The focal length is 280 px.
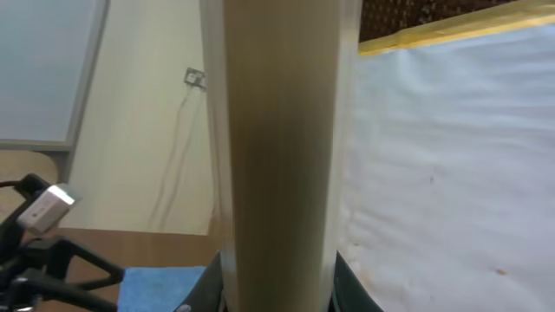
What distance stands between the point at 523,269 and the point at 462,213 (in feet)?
0.38

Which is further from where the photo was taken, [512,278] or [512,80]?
[512,80]

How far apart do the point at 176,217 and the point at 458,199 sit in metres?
1.67

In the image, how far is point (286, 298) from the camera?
2.55 inches

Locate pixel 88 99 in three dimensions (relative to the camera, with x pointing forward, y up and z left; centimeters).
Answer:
(138.9, 29.1, 92.4)

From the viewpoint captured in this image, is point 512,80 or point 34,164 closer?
point 512,80

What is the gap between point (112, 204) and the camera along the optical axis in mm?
1585

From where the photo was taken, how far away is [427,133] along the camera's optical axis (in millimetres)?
610

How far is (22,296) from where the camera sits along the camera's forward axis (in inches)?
8.91

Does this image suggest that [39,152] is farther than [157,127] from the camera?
No

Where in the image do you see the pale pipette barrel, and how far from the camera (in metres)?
(282, 147), 0.054 metres

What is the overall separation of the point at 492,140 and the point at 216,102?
597 millimetres

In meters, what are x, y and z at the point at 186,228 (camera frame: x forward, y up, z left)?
(1.897, -0.469, 0.600)

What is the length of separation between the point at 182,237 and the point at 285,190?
2.994 ft

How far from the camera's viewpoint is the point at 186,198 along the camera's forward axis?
1851 mm

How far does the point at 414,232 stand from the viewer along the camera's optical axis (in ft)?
1.93

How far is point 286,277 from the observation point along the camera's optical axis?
0.206 ft

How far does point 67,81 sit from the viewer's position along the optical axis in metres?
1.24
